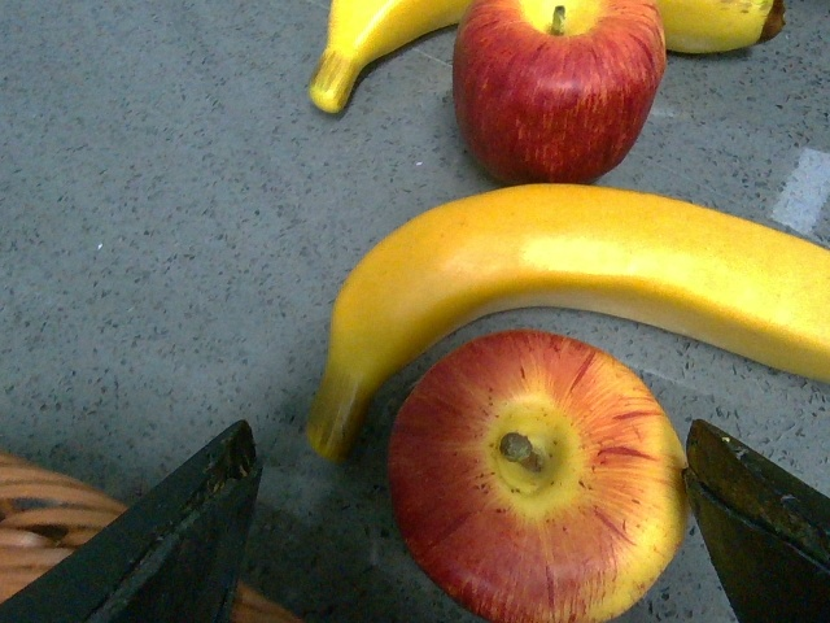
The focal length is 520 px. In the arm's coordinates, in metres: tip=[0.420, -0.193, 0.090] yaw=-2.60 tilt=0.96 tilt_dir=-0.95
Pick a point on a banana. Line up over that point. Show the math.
Banana: at (721, 279)
Spot straight below the gripper: (460, 438)
Error right in the image ≈ 0.076 m
Error up in the image ≈ 0.050 m
Image right, in the arm's axes = (cos(yaw), sin(yaw)) = (cos(-2.60), sin(-2.60)) = (-0.857, -0.516)
Image up, in the arm's axes = (-sin(yaw), cos(yaw)) = (0.516, -0.857)
Move = error right × image right + error up × image up = 0.076 × (-0.857, -0.516) + 0.050 × (0.516, -0.857) = (-0.039, -0.082) m
Goal = tip + move = (0.420, -0.193) + (-0.039, -0.082) = (0.381, -0.275) m
Length of the move = √((-0.039)² + (-0.082)²) = 0.091 m
Lined up already (within 0.02 m)? 0.091 ≥ 0.02, so no
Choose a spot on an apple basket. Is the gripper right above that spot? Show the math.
Apple basket: at (53, 513)
Spot straight below the gripper: (460, 438)
Error right in the image ≈ -0.086 m
Error up in the image ≈ -0.016 m
Image right, in the arm's axes = (cos(yaw), sin(yaw)) = (cos(-2.60), sin(-2.60)) = (-0.857, -0.516)
Image up, in the arm's axes = (-sin(yaw), cos(yaw)) = (0.516, -0.857)
Move = error right × image right + error up × image up = -0.086 × (-0.857, -0.516) + (-0.016) × (0.516, -0.857) = (0.065, 0.058) m
Goal = tip + move = (0.420, -0.193) + (0.065, 0.058) = (0.485, -0.135) m
Length of the move = √(0.065² + 0.058²) = 0.087 m
Lined up (within 0.02 m)? 0.087 ≥ 0.02, so no
